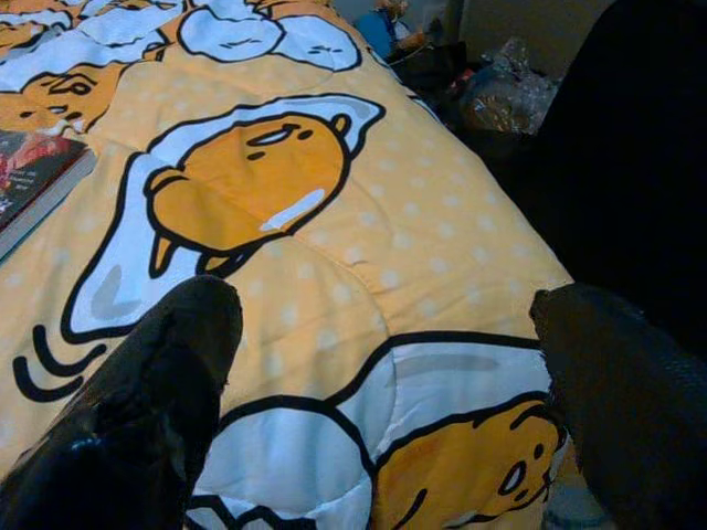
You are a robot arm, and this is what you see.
farthest of point (x=669, y=467) and the book seen at (x=33, y=165) ... The book seen at (x=33, y=165).
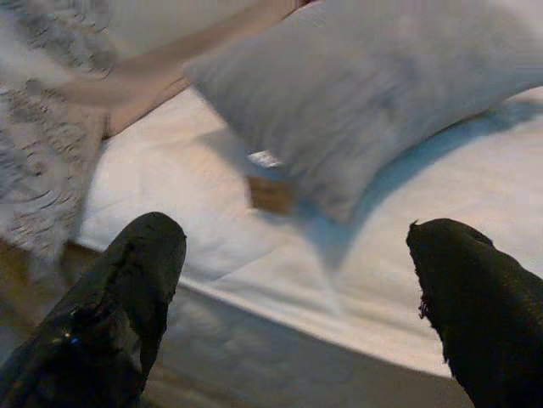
farthest of point (x=362, y=222) and the pillow seen at (x=365, y=86) ... Point (x=362, y=222).
